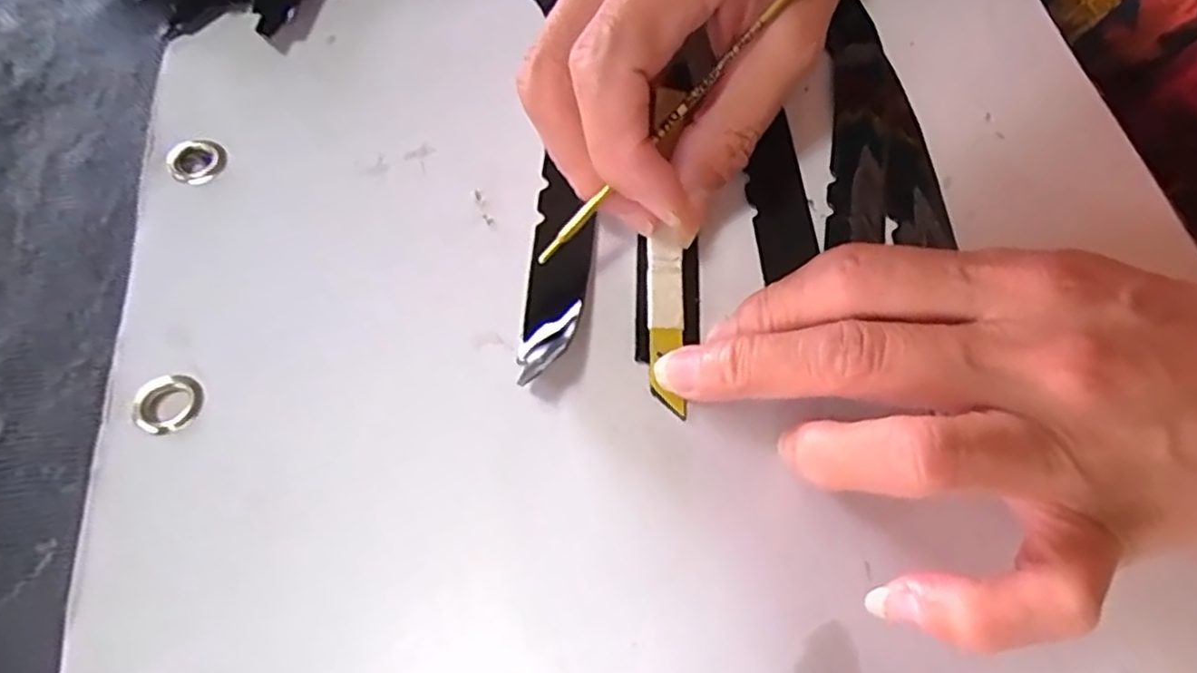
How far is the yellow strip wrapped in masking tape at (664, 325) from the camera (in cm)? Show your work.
Opposite edges: (664, 231), (667, 408)
Real span ≈ 4.9 cm
Span in pixels = √((667 − 664)² + (408 − 231)²) = 177 px
Focal length ≈ 700 px
Depth = focal length × real span ÷ span in pixels = 700 × 4.9 ÷ 177 = 19.4 cm
